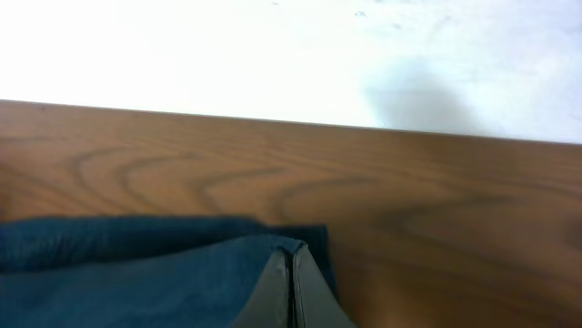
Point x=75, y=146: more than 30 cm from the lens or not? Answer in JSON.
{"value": true}
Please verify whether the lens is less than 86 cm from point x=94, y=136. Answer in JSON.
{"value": true}
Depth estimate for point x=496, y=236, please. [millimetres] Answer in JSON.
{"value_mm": 233}
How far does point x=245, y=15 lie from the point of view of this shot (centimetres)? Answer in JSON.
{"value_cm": 27.8}
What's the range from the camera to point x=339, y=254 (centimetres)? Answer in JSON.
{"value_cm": 25.0}
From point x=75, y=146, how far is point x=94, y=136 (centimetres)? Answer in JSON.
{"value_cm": 2.7}
